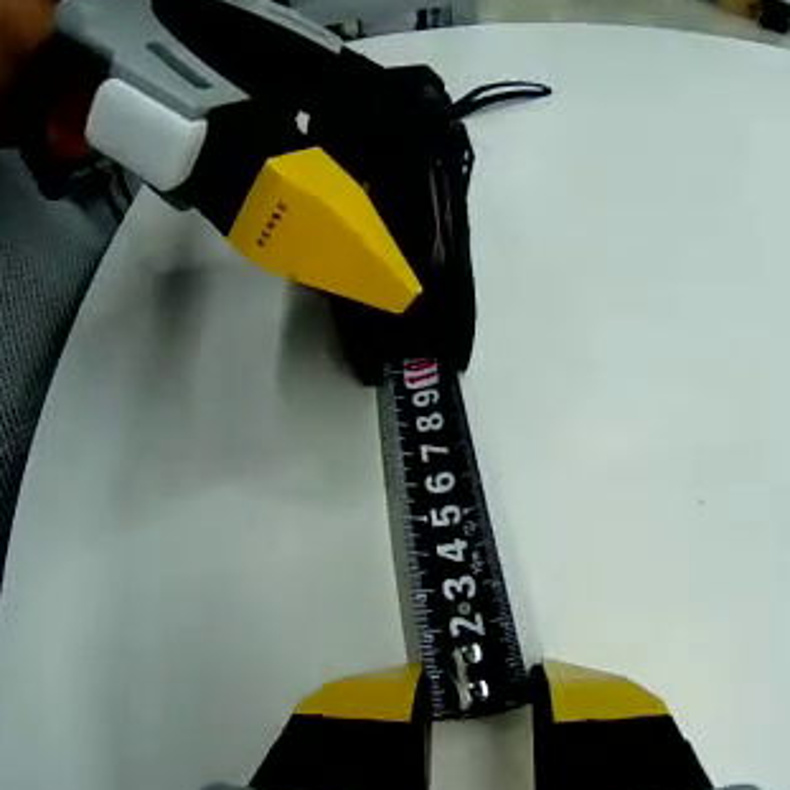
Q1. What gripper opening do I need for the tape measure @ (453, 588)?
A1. Something like 26 mm.

